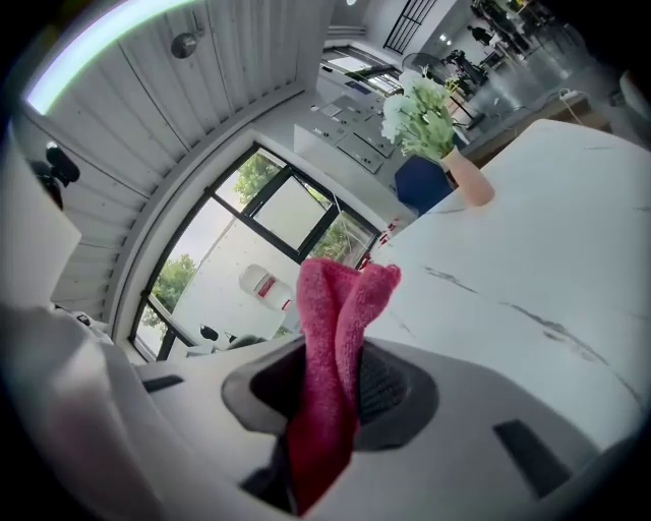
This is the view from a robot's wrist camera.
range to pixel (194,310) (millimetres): 1508
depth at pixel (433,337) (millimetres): 194
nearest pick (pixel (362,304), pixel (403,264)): pixel (362,304)
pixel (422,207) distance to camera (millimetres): 1215
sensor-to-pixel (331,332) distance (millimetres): 87
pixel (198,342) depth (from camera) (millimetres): 1468
